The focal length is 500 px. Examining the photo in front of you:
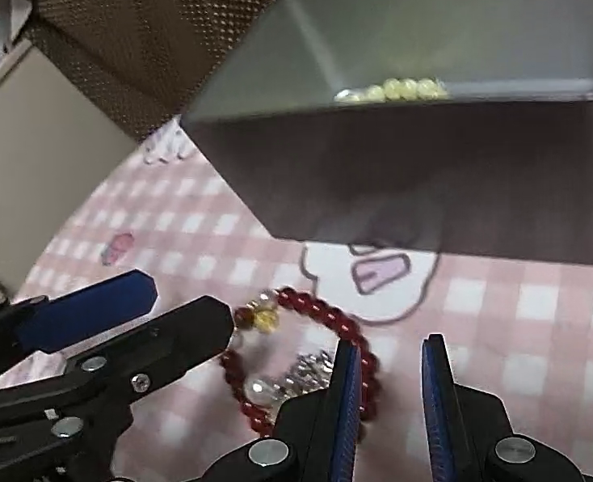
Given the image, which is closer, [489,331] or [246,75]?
[489,331]

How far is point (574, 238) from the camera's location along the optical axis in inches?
5.26

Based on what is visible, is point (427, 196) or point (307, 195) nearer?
point (427, 196)

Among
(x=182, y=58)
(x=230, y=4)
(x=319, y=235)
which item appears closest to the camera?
(x=319, y=235)

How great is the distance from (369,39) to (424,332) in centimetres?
13.9

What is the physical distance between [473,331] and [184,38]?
2.486 ft

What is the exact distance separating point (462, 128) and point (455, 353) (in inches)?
2.80

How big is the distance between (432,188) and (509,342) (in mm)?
53

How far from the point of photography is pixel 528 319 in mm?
141

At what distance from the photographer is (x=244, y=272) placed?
21.6cm

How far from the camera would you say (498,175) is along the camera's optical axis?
12.6cm

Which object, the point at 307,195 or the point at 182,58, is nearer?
the point at 307,195

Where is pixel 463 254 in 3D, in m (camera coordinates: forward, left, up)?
(0.167, -0.058, -0.005)

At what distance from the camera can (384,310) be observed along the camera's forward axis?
0.558 feet

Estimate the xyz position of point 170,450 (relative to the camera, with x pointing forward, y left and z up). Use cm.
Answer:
(18.0, 5.2, -8.0)

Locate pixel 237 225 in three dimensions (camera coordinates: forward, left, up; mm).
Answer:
(238, 28, 7)

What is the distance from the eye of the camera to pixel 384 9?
0.657 feet

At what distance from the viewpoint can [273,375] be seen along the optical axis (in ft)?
0.580

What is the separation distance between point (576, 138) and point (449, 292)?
0.242ft

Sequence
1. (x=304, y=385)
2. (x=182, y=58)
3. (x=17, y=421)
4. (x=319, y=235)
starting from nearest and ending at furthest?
(x=17, y=421) < (x=304, y=385) < (x=319, y=235) < (x=182, y=58)

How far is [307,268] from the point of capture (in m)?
0.200

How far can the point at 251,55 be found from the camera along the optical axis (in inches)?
7.94

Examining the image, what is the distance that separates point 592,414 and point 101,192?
12.78 inches
